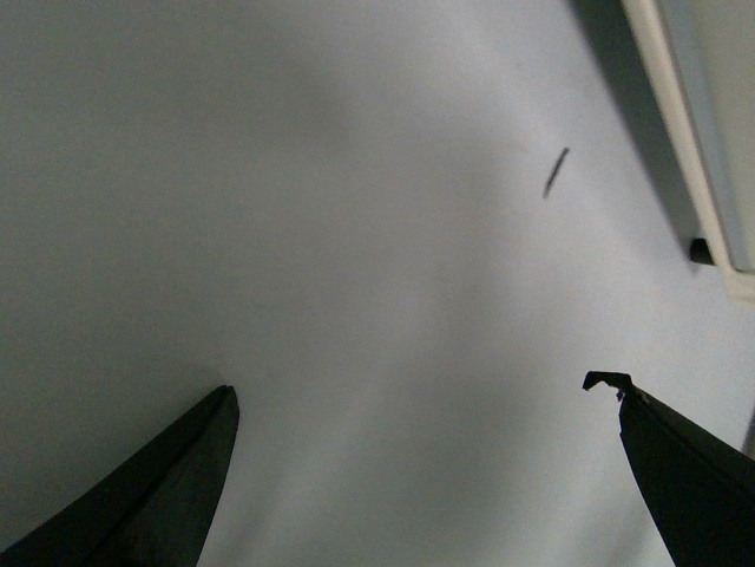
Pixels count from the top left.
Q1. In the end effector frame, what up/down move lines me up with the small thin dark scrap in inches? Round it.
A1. up 1

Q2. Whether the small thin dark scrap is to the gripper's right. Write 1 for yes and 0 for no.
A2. 1

